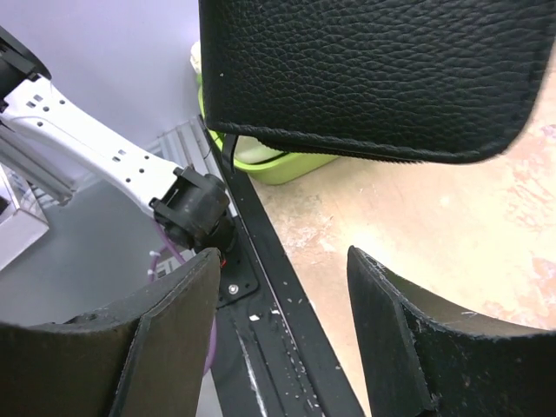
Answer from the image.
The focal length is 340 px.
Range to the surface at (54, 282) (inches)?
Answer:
22.1 in.
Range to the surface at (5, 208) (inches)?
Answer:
22.4 in.
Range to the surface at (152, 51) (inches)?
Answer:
22.3 in.
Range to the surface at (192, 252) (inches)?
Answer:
19.9 in.
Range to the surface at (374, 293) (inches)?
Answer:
4.0 in.
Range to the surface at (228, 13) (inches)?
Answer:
4.1 in.
